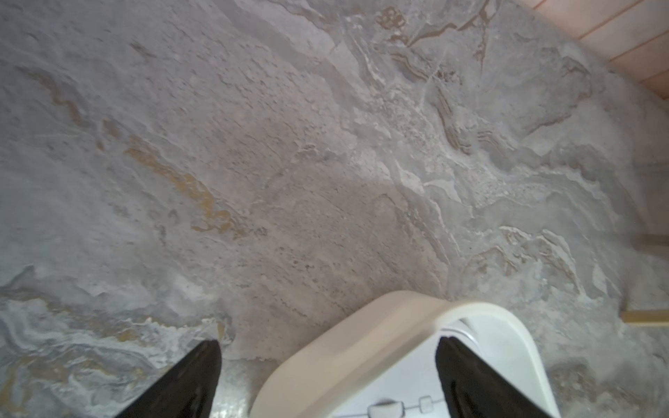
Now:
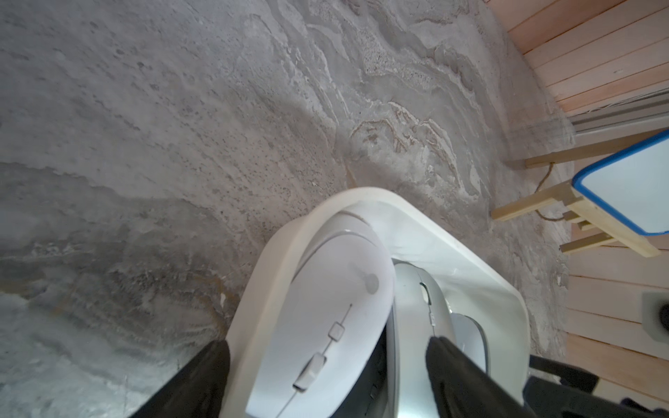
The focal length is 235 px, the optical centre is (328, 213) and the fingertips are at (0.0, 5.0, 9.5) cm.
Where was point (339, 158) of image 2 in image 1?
[451, 297]
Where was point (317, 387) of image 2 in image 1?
out of view
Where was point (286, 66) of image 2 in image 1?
[406, 228]
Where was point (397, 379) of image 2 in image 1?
out of view
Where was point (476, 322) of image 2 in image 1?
out of view
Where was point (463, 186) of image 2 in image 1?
[583, 291]
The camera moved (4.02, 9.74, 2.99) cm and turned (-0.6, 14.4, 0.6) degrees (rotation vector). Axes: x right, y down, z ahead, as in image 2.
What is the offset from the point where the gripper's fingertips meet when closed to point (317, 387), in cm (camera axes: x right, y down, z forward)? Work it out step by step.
In image 1: out of view, so can't triangulate
Depth by eye ≈ 10.1 cm
Right of the camera ≈ -0.5 cm
Down from the camera ≈ 7.0 cm
Offset = (right, down, depth) − fingertips = (-0.5, 7.0, 10.1) − (0.0, 5.0, 9.5) = (-0.5, 2.0, 0.6) cm
Between the fingers? no
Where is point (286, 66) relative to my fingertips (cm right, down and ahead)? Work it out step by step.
In image 1: (406, 228)
Lens distortion: small
Corrected for the turn = (406, 228) rotated by (0.6, -14.4, -0.6) degrees = (344, 224)
Shift in y = 224 − 66 = 158 px
Pixels from centre = 224 − 213 = 11 px
Depth = (focal length × move down − pixels from centre × move ahead) / shift = (235 × 9.74 − 11 × 2.99) / 158 = (2288.9 − 32.89) / 158 = 2256.01 / 158 = 14.3 cm
Right of the camera ≈ -2.6 cm
Down from the camera ≈ -8.4 cm
Offset = (right, down, depth) − fingertips = (-2.6, -8.4, 14.3) − (0.0, 5.0, 9.5) = (-2.6, -13.4, 4.8) cm
Between the fingers? no
